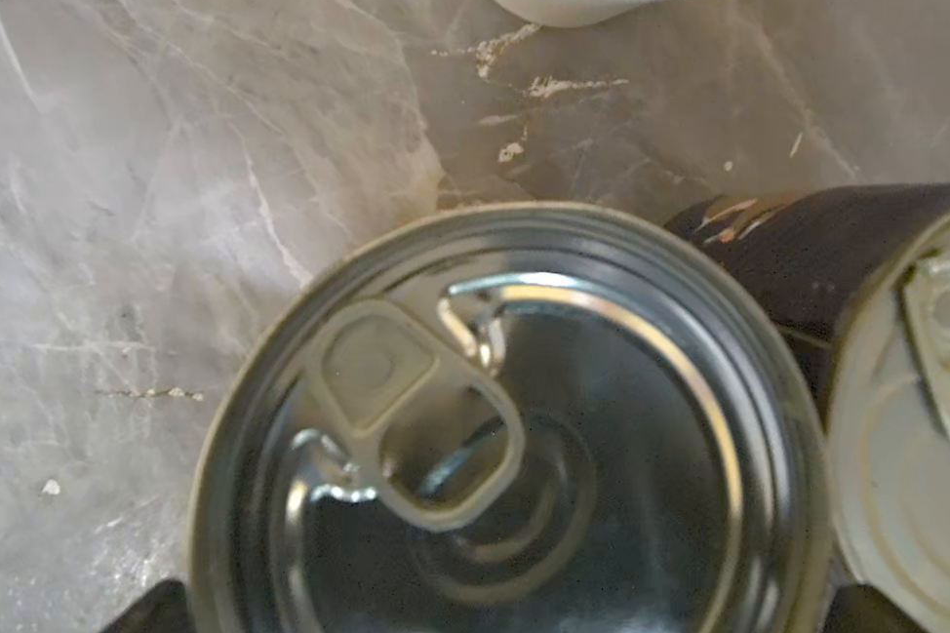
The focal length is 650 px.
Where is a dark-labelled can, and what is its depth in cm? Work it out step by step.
Location: (508, 566)
Opposite edges: (191, 526), (826, 526)
Size in the image = 826 − 191 = 635 px
True size ≈ 8.6 cm
Distance from the camera = focal length × true size / size in the image = 650 × 8.6 / 635 = 8.8 cm
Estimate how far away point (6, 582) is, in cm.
18.5
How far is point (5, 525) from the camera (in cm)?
18.4
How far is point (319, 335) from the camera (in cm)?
8.6
